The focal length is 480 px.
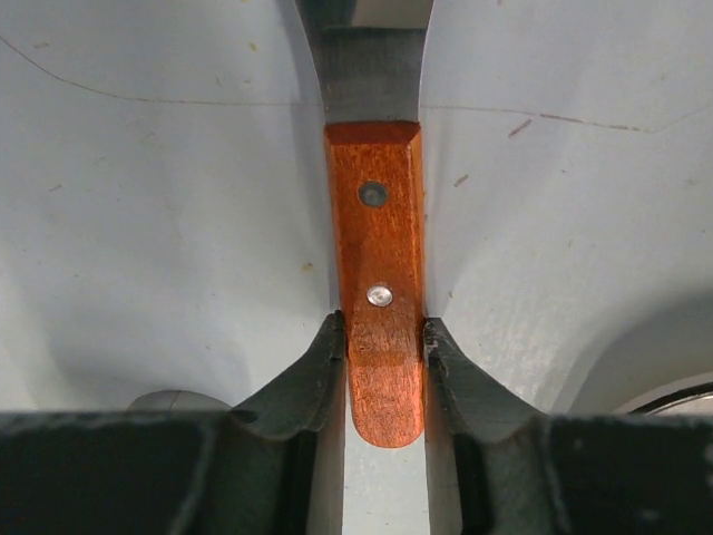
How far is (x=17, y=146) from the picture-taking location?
0.14 meters

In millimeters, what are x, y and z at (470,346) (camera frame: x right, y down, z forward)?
(38, 26, 158)

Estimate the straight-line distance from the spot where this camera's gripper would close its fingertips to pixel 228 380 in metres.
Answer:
0.07

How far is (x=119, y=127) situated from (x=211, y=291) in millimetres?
55

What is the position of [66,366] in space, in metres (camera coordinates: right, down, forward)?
(-0.108, 0.037, 0.188)

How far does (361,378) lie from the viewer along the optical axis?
0.480 feet

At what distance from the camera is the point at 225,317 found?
0.16 metres

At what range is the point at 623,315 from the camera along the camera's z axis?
0.470 feet

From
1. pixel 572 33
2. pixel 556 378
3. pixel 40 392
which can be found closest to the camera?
pixel 572 33

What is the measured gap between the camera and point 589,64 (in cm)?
10.4

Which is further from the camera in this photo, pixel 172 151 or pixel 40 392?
pixel 40 392

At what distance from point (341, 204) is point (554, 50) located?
6.0 cm

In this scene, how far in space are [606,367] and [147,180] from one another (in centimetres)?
15.5

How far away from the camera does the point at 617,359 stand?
0.15m

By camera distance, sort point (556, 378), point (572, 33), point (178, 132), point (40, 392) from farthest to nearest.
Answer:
1. point (40, 392)
2. point (556, 378)
3. point (178, 132)
4. point (572, 33)

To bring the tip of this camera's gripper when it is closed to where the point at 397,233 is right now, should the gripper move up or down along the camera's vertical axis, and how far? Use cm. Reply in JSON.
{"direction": "up", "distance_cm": 2.8}

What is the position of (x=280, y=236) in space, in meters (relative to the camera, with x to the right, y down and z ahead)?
(-0.022, -0.009, 0.142)

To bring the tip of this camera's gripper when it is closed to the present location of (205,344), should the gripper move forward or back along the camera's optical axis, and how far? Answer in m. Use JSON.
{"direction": "forward", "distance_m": 0.024}

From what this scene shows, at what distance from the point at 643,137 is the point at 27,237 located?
177 mm

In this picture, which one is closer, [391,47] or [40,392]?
[391,47]

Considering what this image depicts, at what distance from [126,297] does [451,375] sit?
0.384 feet

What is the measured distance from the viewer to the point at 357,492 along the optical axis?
21.9 cm

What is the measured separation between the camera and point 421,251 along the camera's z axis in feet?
0.42

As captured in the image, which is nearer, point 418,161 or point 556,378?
point 418,161

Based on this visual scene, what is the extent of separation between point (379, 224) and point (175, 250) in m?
0.07

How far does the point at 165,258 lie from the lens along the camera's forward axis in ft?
0.50

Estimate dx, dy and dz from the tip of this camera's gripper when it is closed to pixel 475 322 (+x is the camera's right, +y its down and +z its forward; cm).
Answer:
(2.7, -0.1, 0.3)
